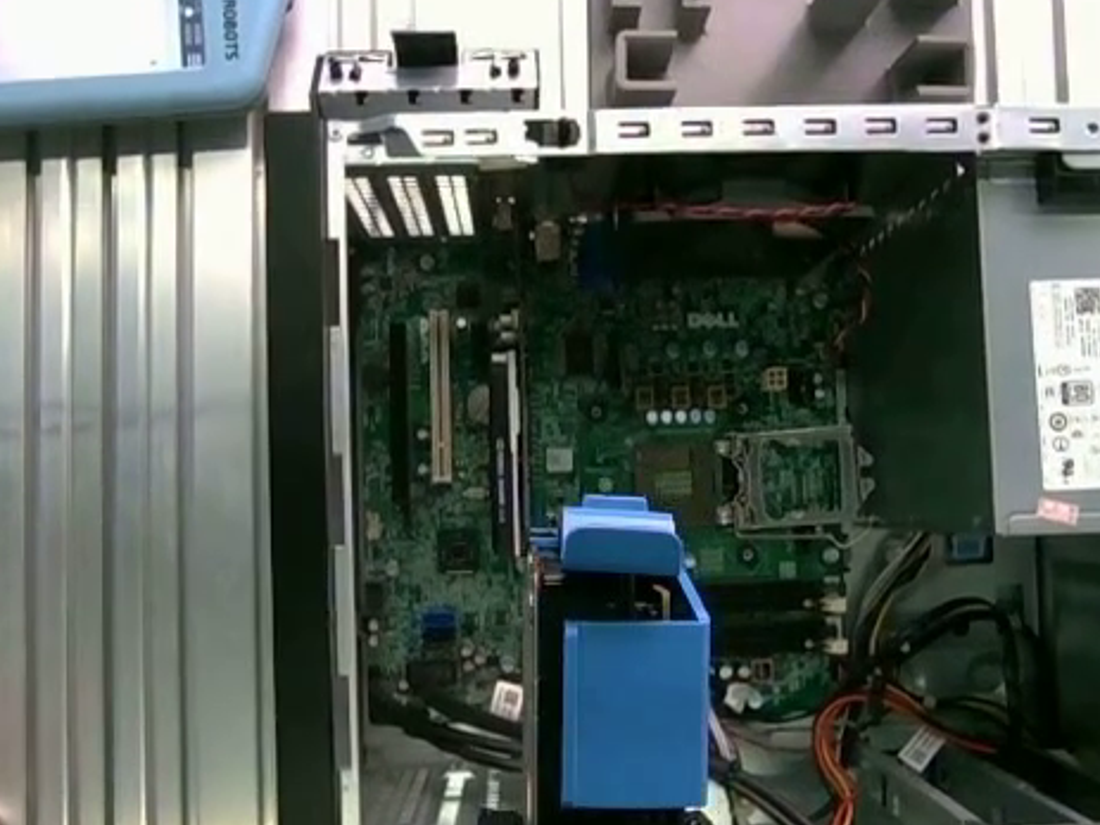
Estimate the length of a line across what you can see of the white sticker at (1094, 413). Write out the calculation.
True size ≈ 7.7 cm
Opposite edges: (1087, 281), (1098, 488)
Size in the image = √((1098 - 1087)² + (488 - 281)²) = 207 px
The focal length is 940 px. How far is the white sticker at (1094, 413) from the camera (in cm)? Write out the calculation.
Distance = focal length · true size / size in the image = 940 · 7.7 / 207 = 35.0 cm
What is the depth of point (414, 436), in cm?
47.1
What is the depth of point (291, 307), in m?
0.320
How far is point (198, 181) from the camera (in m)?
0.494
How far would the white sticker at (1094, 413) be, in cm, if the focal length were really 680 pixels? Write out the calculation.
Distance = focal length · true size / size in the image = 680 · 7.7 / 207 = 25.3 cm
